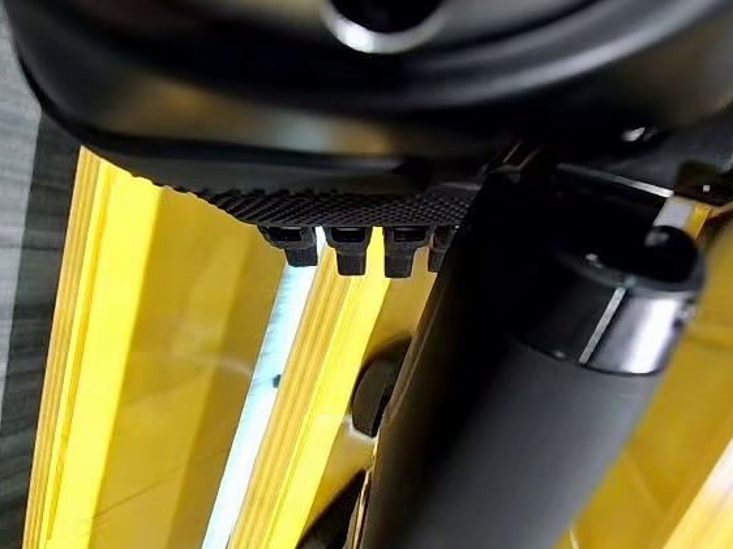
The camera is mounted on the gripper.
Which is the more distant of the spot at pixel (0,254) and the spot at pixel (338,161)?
The spot at pixel (0,254) is the more distant one.

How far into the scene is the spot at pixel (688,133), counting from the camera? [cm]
I'd say 5.5 cm.

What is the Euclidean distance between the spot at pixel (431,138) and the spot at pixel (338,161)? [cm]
1.5 cm

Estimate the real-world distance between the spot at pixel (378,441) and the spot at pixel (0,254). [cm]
75.7 cm or so.

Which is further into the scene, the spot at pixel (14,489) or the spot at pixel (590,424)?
That would be the spot at pixel (14,489).

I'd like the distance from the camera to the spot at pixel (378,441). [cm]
9.6 cm from the camera.

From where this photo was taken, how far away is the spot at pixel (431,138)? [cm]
About 6.2 cm from the camera.

